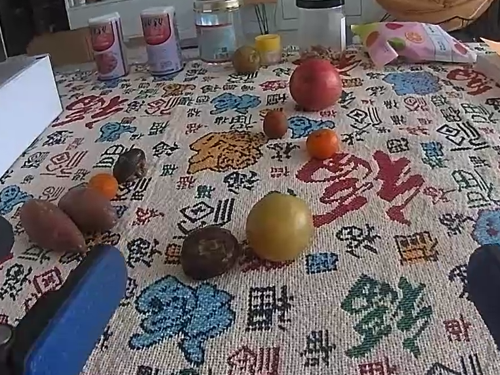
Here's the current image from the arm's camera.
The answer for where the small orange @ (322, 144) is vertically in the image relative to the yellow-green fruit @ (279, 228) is up.
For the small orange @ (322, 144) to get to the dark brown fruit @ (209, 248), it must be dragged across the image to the left.
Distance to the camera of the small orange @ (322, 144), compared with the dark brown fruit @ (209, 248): farther.
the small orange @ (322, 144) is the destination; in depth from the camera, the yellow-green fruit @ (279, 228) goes farther
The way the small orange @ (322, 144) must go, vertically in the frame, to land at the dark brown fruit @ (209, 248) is down.
